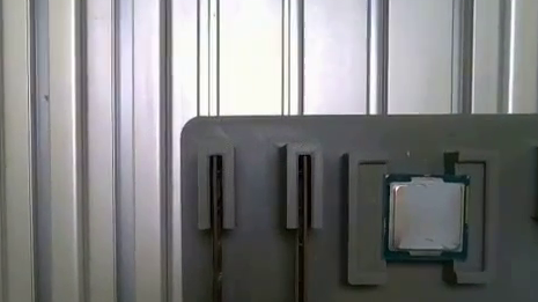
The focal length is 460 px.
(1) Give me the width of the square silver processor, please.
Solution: 33 mm
